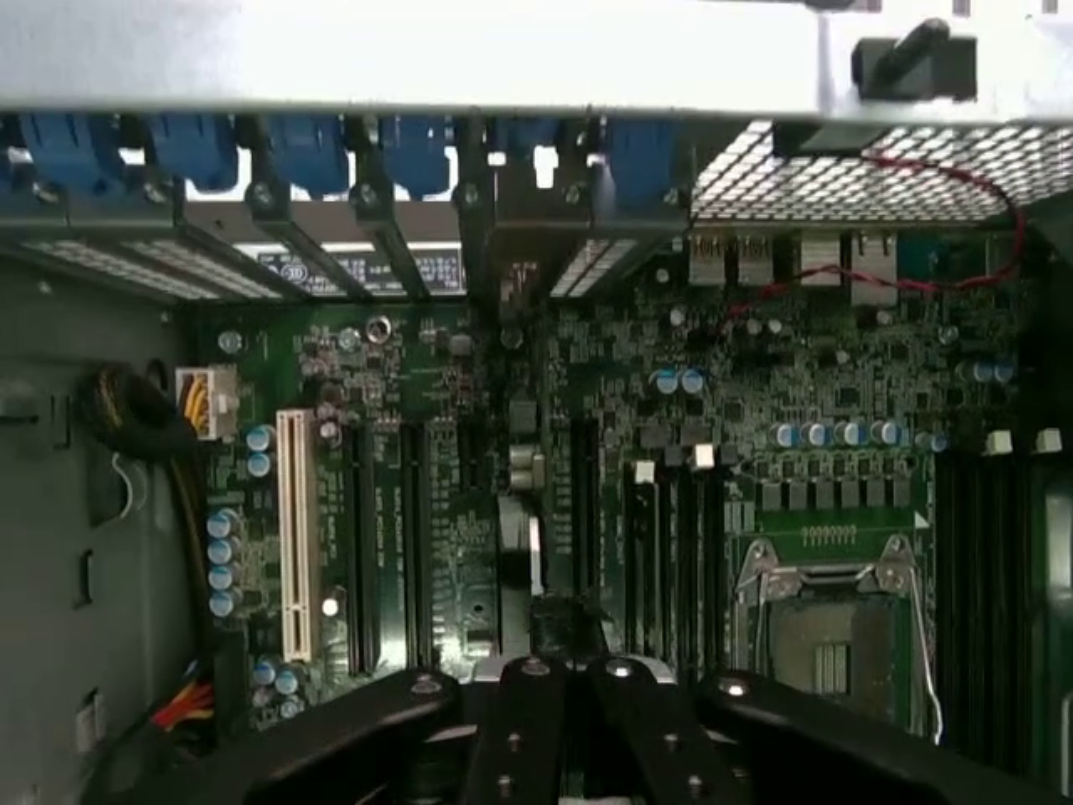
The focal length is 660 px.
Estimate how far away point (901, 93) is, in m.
0.097
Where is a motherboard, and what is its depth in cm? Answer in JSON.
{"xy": [698, 457], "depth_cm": 22.9}
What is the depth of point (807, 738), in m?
0.088
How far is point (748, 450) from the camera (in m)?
0.250
